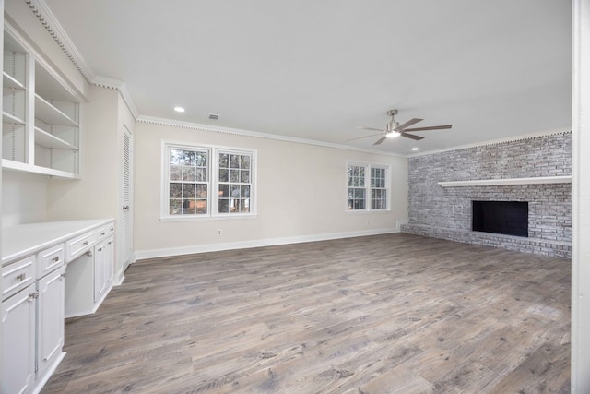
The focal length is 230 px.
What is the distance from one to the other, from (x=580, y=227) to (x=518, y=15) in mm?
1948

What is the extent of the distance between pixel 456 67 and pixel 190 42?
2875mm

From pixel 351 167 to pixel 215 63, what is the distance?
4926 mm

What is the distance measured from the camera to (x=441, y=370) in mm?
1646

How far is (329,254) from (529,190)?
478 centimetres

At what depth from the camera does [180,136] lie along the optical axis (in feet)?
14.9

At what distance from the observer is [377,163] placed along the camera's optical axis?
23.3ft

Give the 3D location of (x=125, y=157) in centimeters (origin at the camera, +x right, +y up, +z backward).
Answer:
(-258, 60, -351)

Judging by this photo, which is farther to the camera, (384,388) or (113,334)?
(113,334)

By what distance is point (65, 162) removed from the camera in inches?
107

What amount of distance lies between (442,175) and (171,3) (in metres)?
7.34

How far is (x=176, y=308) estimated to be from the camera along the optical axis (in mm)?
2480

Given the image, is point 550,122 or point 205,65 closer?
point 205,65

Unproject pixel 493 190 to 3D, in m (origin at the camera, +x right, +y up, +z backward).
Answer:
(4.99, 0.16, -5.79)

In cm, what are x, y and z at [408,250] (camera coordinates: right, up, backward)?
(251, -118, -508)

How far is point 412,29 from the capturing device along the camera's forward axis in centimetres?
204

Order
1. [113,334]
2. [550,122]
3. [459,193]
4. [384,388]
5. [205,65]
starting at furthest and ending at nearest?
[459,193] → [550,122] → [205,65] → [113,334] → [384,388]

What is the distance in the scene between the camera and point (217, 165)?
15.9ft

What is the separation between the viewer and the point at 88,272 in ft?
7.55

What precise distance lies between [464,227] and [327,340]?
6.19 meters

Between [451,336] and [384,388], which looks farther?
[451,336]

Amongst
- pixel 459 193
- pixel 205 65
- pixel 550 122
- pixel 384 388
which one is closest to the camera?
pixel 384 388

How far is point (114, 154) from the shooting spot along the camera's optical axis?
2.97 meters
